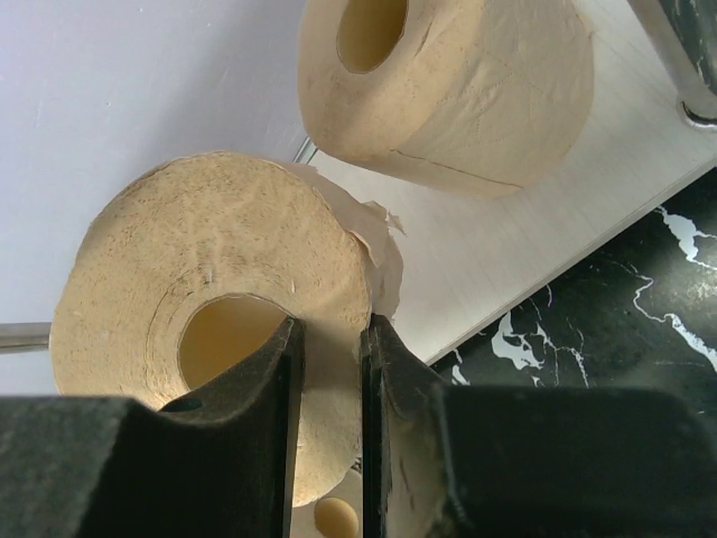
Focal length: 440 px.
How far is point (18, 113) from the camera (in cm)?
36.4
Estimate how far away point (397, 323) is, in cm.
30.3
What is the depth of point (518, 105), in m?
0.181
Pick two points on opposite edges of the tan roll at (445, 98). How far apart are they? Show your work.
Physical size ≈ 14.2 cm
Endpoints: (299, 98), (592, 98)
Size in the image = 592 - 299 = 293 px
